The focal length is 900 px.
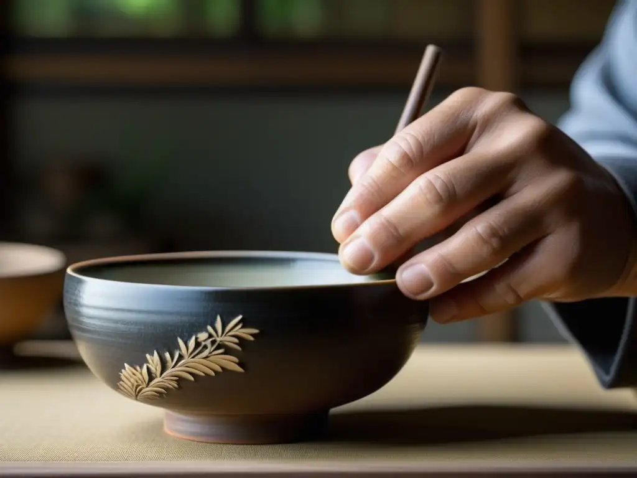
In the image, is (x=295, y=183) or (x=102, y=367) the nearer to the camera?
(x=102, y=367)

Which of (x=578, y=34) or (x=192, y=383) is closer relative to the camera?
(x=192, y=383)

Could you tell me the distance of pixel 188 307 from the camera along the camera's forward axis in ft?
1.68

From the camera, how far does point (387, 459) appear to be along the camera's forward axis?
520mm

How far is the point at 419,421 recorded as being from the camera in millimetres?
627

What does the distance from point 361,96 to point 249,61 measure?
1.12 feet

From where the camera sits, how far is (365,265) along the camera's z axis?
22.7 inches

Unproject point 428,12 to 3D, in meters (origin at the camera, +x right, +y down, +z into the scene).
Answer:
(0.32, -0.66, 2.60)

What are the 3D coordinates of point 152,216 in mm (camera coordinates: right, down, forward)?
(-494, -66, 2674)

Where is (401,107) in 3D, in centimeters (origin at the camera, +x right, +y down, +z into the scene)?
(24, -39, 264)

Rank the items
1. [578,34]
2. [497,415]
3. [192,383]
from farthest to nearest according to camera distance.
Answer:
[578,34] > [497,415] > [192,383]

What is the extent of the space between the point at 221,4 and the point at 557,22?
967 mm

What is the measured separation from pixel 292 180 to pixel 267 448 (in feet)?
6.99

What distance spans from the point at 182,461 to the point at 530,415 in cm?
27

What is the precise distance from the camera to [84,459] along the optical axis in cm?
52

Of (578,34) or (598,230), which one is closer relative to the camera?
(598,230)

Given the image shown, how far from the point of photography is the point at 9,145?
105 inches

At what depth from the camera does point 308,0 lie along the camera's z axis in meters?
2.62

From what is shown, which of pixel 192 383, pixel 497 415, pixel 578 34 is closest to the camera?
pixel 192 383

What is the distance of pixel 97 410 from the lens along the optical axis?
0.66 m

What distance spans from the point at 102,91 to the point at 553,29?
1321 millimetres

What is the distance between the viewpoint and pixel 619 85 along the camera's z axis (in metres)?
1.02

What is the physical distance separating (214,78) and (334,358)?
2.14 metres
